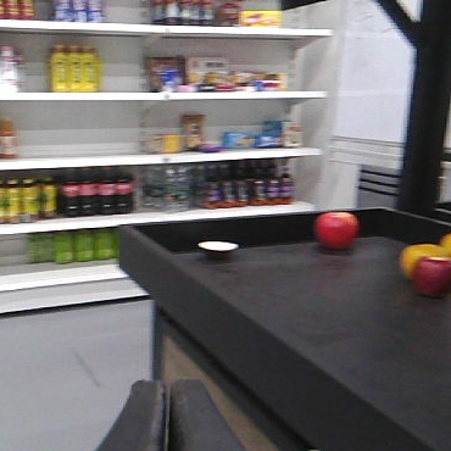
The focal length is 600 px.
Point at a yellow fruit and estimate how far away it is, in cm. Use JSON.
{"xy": [417, 250], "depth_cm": 118.1}
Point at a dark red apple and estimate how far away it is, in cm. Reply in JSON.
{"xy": [435, 273], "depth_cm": 108.0}
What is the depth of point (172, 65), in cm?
318.4
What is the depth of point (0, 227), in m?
2.92
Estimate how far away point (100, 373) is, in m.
2.35
